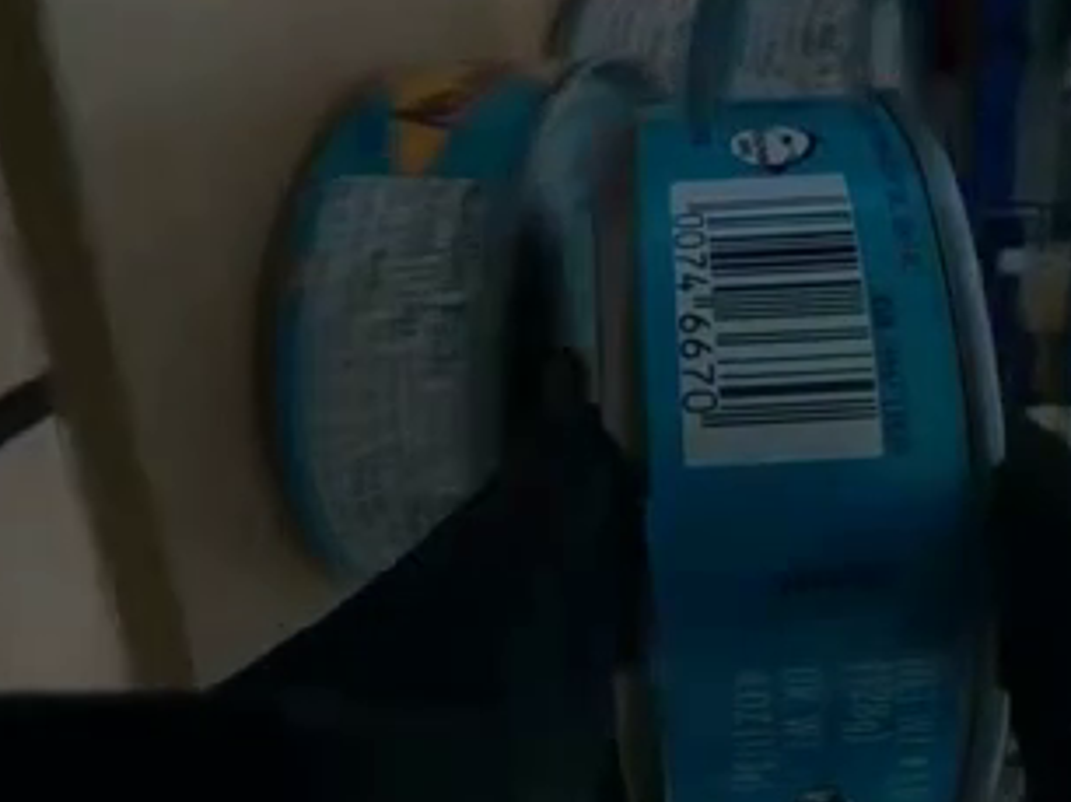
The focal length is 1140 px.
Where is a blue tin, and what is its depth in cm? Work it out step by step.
Location: (810, 313)
Opposite edges: (648, 479), (988, 466)
Apparent size = sqrt((988 - 648)**2 + (479 - 466)**2) = 340 px
Real size ~ 2.8 cm
Distance from the camera = focal length * real size / apparent size = 1140 * 2.8 / 340 = 9.4 cm
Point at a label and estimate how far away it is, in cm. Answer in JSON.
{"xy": [400, 253], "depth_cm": 14.5}
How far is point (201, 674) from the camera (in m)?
0.14
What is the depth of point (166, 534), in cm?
13.2
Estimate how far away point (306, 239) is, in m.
0.15
